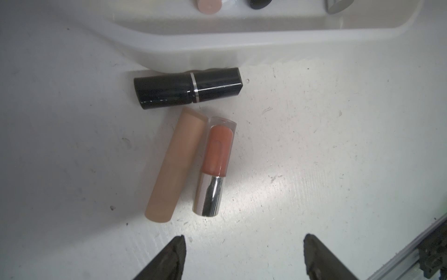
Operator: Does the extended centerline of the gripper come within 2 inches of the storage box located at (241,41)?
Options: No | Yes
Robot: No
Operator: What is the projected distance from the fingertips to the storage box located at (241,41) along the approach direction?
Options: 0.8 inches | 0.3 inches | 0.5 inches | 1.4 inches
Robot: 1.4 inches
